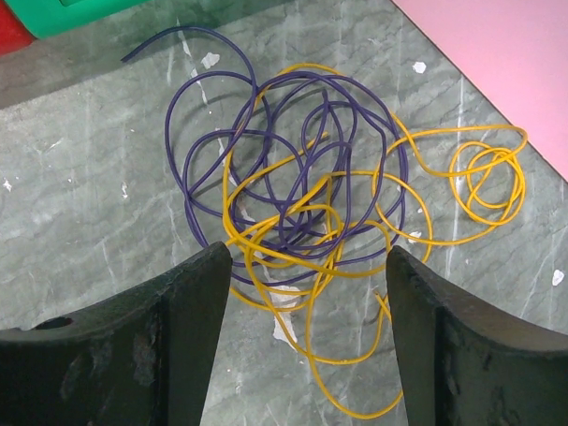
**is the gripper left of the green bin at (55, 4)?**
no

**Would the gripper fingertips undershoot the green bin at (55, 4) given a forward move of 1 inch?**
yes

